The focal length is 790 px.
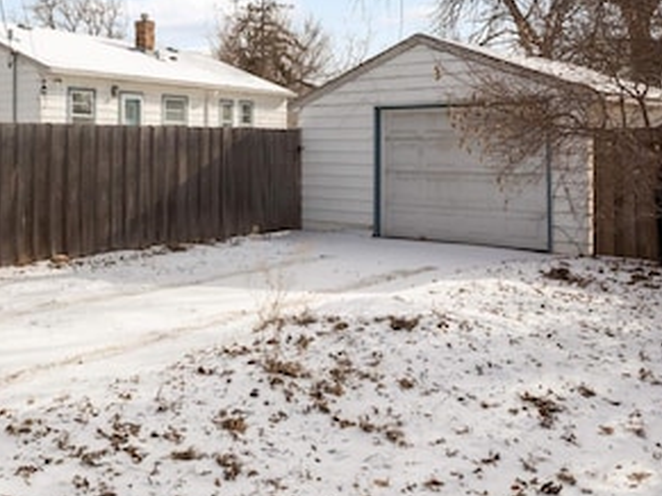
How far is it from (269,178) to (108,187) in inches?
132

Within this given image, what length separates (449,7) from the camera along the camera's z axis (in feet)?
58.0

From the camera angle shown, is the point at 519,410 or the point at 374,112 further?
the point at 374,112

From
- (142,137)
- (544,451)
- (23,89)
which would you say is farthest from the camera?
(23,89)

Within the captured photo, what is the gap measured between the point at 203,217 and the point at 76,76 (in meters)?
5.57

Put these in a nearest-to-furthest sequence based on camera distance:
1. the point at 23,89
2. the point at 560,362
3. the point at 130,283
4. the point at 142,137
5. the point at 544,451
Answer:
the point at 544,451, the point at 560,362, the point at 130,283, the point at 142,137, the point at 23,89

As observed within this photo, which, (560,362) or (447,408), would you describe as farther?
(560,362)

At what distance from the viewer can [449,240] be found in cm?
1233

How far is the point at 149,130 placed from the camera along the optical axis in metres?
10.9

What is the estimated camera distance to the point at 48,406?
4388 millimetres

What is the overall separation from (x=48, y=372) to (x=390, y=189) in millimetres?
8289

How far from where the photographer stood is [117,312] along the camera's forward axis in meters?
6.88

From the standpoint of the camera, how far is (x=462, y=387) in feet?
16.6

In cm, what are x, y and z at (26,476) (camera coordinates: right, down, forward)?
(-138, 103, 350)

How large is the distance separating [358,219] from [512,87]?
3492mm

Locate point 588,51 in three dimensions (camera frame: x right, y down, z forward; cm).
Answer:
(287, -226, 931)

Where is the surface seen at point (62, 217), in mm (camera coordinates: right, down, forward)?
(-3460, -389, 9770)

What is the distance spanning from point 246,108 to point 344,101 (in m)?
8.42

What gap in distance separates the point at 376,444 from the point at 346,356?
1.37 m

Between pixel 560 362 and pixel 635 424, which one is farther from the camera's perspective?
pixel 560 362

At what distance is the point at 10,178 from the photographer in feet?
29.7

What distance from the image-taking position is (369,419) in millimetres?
4473

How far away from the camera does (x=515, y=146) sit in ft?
34.5
